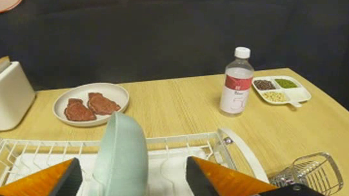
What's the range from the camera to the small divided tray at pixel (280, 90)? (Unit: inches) 21.7
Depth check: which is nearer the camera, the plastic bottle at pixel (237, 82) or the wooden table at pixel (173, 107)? plastic bottle
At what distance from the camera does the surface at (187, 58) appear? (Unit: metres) 0.644
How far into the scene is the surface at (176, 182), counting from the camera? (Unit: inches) 12.6
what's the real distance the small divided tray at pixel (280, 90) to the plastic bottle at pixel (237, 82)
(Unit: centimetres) 22.3
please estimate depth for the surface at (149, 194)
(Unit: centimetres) 29.8
